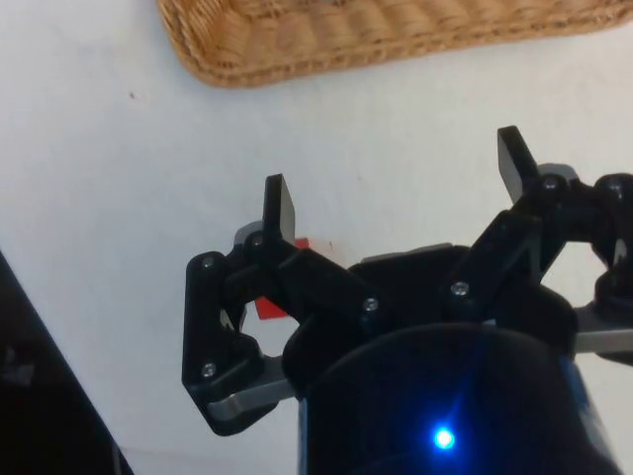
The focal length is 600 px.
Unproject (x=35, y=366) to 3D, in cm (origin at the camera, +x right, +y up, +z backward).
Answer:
(-77.4, -32.3, -165.7)

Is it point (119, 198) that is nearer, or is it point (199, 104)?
point (199, 104)

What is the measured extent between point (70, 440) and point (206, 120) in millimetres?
1553

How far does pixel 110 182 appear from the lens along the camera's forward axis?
19.63 inches

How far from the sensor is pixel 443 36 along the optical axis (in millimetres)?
371

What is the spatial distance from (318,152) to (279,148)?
3.2 cm

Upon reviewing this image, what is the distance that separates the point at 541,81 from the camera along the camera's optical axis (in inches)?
17.68

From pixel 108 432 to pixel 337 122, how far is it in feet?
1.486

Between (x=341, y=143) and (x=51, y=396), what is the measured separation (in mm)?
1521

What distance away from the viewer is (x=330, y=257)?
0.538 m

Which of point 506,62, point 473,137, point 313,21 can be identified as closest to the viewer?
point 313,21

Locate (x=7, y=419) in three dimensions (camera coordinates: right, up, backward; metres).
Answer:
(-0.879, -0.482, -1.713)

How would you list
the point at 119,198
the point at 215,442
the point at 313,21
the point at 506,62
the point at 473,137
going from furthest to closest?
the point at 215,442 > the point at 119,198 > the point at 473,137 > the point at 506,62 > the point at 313,21

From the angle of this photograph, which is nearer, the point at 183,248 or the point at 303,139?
the point at 303,139

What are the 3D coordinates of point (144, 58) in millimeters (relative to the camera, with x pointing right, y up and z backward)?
(-127, 138, -442)

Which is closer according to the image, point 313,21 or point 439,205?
point 313,21

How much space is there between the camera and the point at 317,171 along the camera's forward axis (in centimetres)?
49.1

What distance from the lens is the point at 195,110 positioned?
46.4 centimetres

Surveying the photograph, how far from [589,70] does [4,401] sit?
5.719ft

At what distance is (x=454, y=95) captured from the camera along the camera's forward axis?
45.5 centimetres

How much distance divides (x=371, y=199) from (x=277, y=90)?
0.120m

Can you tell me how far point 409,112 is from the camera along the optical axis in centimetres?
46.3

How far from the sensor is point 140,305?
571 millimetres
